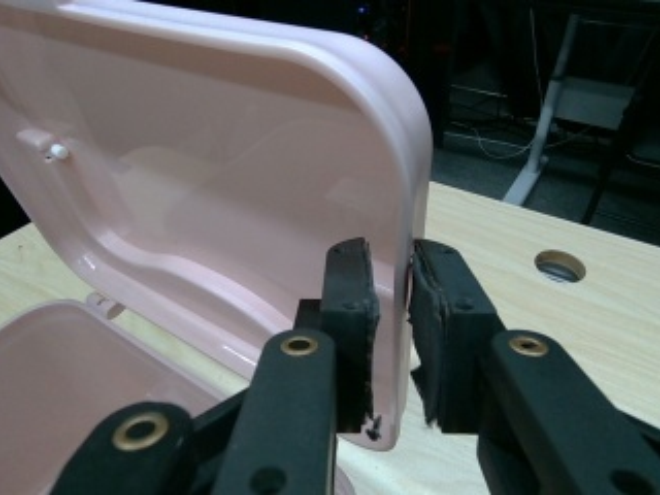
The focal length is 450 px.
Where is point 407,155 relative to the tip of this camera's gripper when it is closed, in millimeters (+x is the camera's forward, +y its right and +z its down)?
(-22, 2, -25)

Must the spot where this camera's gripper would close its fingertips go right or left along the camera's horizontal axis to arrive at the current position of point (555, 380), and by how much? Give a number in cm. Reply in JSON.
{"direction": "right", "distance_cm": 1.7}

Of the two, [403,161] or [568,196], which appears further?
[568,196]

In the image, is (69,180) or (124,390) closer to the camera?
(69,180)

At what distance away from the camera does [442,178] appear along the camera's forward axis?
1.743 metres

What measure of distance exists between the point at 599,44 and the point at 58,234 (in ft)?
5.839

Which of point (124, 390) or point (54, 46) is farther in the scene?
point (124, 390)

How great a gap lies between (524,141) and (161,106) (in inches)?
80.32

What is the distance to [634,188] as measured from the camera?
5.432ft

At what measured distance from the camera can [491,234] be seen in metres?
0.494

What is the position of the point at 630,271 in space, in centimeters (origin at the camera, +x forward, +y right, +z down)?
(44.1, 30.7, 2.4)

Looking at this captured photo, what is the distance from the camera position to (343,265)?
0.092 metres

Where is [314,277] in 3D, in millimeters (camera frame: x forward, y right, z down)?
(182, -6, 12)

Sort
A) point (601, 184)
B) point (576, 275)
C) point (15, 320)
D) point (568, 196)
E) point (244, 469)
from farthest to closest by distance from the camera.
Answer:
point (568, 196) > point (601, 184) > point (576, 275) > point (15, 320) > point (244, 469)

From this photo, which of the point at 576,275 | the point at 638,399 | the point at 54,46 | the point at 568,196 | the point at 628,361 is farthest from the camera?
the point at 568,196

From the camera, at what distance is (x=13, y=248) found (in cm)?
49.9

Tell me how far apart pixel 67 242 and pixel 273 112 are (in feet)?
0.622

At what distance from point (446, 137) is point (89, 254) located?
6.288 feet

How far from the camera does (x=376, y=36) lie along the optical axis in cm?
188.6

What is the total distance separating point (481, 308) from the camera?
0.244 feet

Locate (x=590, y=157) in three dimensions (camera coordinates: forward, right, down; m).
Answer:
(1.826, 1.098, -0.378)

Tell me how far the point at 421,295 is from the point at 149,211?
0.176 m

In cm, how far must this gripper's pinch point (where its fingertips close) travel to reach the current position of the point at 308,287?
8.1

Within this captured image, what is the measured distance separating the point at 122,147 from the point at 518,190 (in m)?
1.619

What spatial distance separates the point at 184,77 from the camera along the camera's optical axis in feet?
0.519

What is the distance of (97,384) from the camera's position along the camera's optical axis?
0.302 meters

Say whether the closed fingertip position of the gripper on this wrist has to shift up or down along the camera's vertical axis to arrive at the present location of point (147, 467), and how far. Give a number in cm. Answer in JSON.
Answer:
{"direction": "down", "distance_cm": 1.8}
